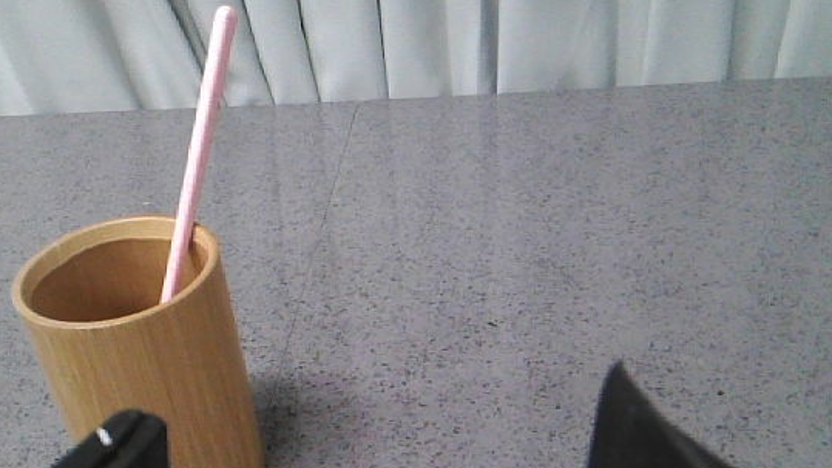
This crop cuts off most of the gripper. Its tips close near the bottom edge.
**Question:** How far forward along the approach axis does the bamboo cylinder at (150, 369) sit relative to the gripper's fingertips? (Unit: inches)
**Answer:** Estimated 6.2 inches.

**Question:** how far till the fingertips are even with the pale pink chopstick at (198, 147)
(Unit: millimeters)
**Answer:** Still 221 millimeters.

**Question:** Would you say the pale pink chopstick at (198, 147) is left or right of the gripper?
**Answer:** That's left.

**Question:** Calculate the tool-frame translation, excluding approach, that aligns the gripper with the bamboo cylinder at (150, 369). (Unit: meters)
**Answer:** Shift 0.084 meters left and 0.074 meters down.

